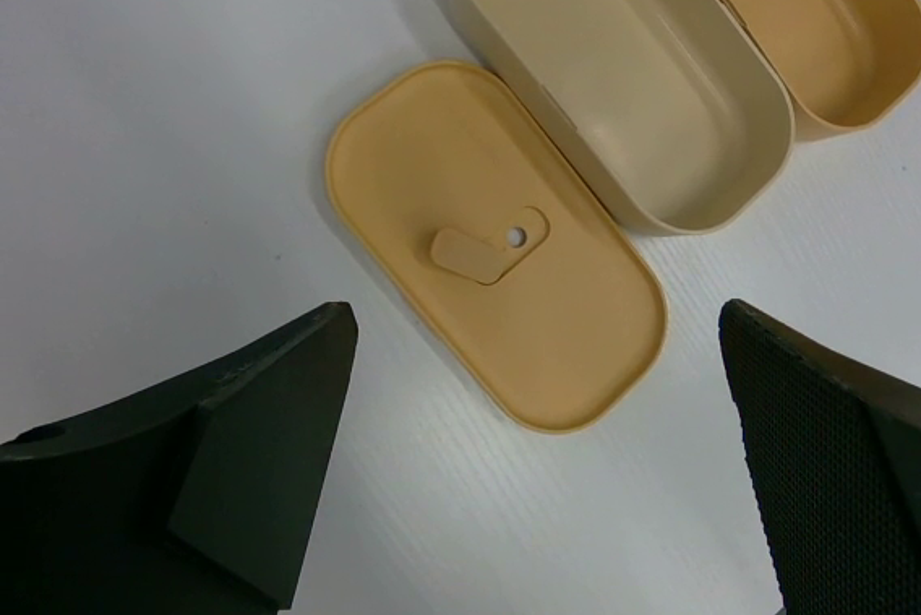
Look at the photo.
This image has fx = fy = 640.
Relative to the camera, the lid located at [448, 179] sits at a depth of 30.0 cm.
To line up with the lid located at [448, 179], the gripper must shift left.
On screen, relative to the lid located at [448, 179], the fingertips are lower.
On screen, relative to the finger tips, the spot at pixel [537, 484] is lower.
